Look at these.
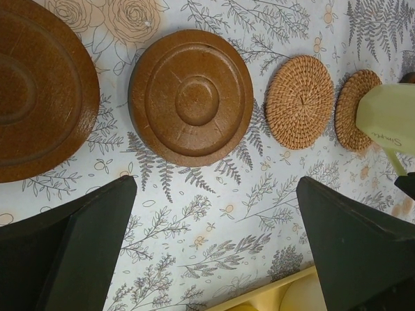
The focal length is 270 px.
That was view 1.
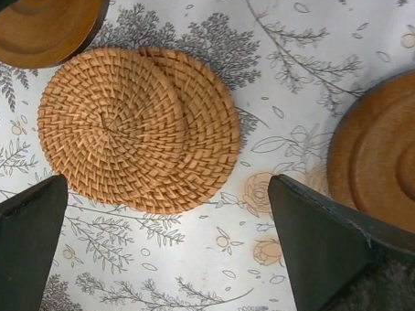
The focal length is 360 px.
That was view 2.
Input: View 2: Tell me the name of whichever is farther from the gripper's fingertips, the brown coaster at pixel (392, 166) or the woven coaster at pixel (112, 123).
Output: the brown coaster
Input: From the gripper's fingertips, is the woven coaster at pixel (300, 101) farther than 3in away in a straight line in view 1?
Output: yes
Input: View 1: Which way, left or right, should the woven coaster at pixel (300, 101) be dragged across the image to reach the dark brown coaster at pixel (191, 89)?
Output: left
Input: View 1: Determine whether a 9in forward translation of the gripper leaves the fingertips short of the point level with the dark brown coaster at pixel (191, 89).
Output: no
